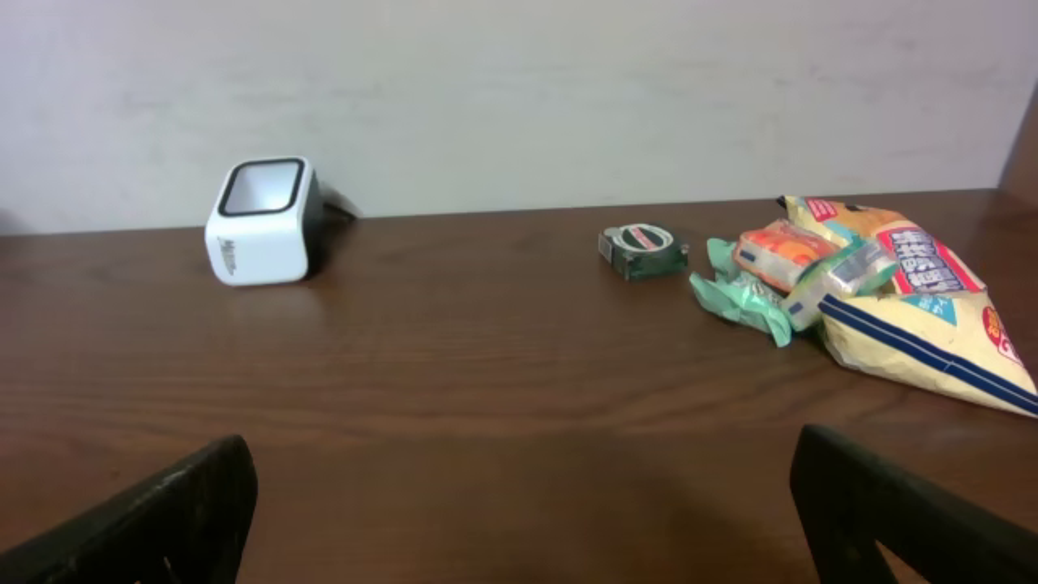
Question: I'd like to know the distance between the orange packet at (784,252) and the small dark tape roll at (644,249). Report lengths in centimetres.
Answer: My estimate is 11.8 centimetres.

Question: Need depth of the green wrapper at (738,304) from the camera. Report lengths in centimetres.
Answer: That's 40.5 centimetres.

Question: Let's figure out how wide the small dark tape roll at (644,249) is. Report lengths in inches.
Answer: Roughly 3.0 inches.

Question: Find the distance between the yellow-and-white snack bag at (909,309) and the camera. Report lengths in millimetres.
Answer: Approximately 337 millimetres.

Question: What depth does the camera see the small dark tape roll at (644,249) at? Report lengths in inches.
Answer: The depth is 18.8 inches.

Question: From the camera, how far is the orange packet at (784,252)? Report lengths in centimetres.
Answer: Somewhere near 39.8 centimetres.

